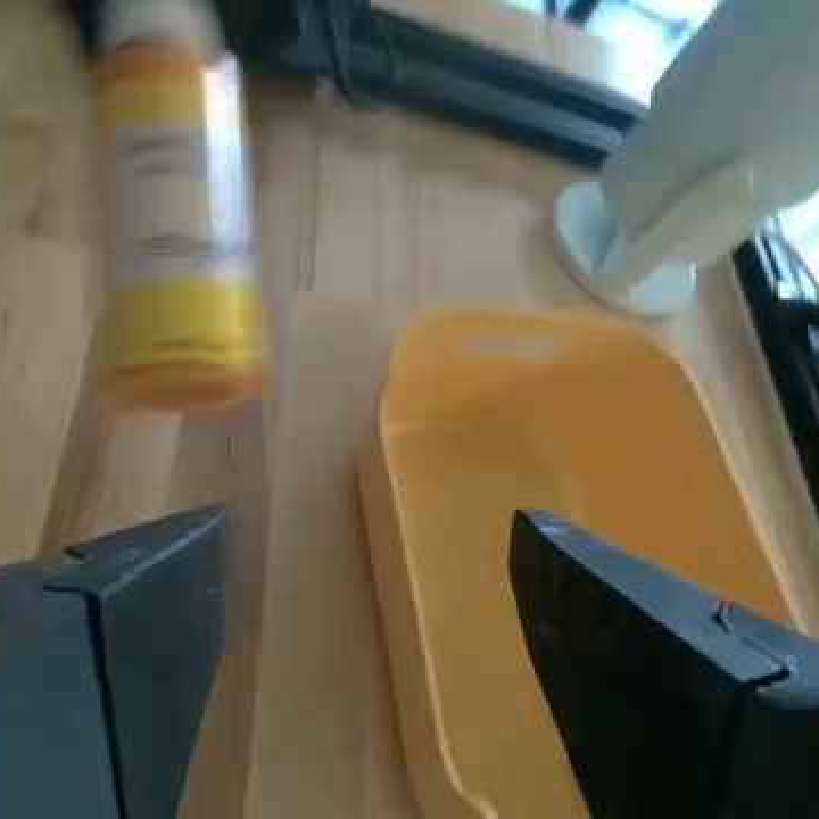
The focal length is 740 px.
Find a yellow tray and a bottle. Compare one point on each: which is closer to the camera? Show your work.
Yellow tray: at (542, 417), depth ~ 36.2 cm
Bottle: at (185, 342), depth ~ 14.9 cm
Comparison: 14.9 < 36.2
Closer to the camera: bottle
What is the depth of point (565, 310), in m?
0.435
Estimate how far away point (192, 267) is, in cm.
15.2
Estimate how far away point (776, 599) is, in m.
0.277
